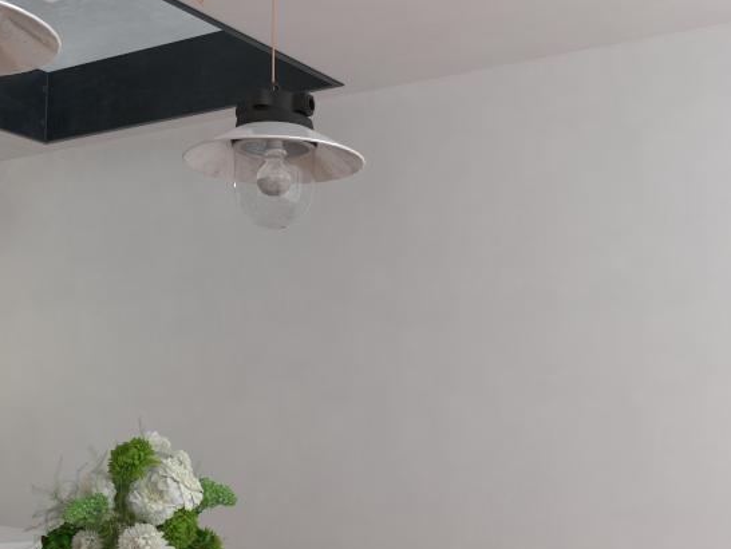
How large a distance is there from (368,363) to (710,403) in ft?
4.09

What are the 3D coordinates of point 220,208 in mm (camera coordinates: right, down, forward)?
(-573, -259, 4743)

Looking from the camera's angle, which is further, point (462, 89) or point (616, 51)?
point (462, 89)

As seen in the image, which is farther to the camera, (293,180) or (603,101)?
(603,101)

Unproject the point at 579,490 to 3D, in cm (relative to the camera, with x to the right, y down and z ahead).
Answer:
(69, 69, 376)

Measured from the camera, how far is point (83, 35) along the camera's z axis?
15.6 ft

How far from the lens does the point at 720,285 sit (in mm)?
3611

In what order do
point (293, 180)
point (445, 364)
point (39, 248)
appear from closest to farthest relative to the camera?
point (293, 180), point (445, 364), point (39, 248)

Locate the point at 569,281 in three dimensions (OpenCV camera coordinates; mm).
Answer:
(669, 25, 3884)

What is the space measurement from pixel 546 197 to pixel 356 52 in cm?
80

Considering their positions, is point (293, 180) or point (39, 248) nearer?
point (293, 180)

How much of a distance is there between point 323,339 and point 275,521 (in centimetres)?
70

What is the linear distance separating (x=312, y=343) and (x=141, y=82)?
4.37 ft

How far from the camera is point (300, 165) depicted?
241 cm

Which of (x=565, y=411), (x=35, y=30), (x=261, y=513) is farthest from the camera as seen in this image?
(x=261, y=513)

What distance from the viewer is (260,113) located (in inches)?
94.8

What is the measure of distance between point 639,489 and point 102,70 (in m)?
2.81

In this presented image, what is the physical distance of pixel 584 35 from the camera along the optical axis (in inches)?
152

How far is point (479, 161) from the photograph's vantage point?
163 inches

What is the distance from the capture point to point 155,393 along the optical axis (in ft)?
15.7

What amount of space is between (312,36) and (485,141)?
70cm

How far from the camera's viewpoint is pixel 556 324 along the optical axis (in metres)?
3.89

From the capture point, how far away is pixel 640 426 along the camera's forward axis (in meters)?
3.68
